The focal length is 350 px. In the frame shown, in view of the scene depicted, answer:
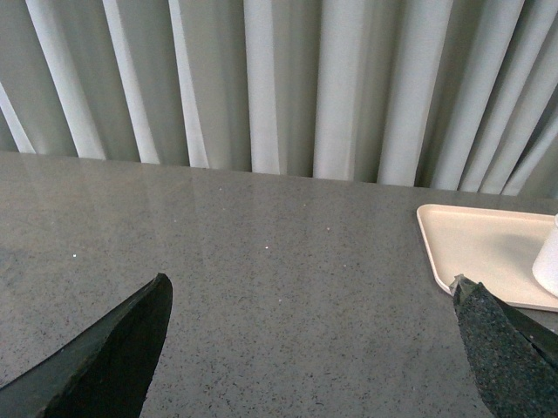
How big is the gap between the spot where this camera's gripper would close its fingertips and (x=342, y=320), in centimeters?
31.2

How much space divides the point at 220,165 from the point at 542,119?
597 millimetres

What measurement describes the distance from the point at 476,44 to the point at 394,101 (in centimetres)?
14.1

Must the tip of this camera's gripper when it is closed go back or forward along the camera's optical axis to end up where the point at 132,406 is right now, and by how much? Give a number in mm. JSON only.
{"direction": "back", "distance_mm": 21}

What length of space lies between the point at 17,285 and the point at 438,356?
502mm

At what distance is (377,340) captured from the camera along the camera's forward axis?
369 mm

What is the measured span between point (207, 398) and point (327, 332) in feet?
0.458

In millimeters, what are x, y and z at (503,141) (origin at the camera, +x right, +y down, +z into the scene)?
(392, -127, 600)

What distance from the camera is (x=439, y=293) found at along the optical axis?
429 millimetres

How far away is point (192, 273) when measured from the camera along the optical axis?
0.455 metres

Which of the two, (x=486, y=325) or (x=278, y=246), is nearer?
(x=486, y=325)

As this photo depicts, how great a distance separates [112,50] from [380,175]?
22.60 inches

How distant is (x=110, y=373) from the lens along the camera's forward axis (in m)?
0.070

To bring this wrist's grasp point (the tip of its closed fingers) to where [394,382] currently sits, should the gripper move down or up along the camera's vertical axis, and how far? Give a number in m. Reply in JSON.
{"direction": "down", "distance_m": 0.139}

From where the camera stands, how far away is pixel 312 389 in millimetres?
320

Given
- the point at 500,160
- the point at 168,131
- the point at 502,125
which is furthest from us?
the point at 168,131

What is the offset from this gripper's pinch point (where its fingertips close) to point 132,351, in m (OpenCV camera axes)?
(-0.042, 0.010, -0.024)

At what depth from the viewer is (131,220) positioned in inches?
22.32

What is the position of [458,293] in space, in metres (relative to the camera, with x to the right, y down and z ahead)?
(0.051, 0.022, 0.097)

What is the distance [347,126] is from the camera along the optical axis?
0.638m

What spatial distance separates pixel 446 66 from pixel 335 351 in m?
0.492

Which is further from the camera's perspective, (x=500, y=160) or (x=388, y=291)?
(x=500, y=160)

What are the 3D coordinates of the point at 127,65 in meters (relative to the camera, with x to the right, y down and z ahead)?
(-0.275, -0.272, 0.631)

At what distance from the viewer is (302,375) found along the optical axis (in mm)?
332

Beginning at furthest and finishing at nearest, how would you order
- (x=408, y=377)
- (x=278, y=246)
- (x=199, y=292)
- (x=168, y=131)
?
1. (x=168, y=131)
2. (x=278, y=246)
3. (x=199, y=292)
4. (x=408, y=377)

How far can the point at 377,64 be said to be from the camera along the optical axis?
0.596m

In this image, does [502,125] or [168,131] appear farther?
[168,131]
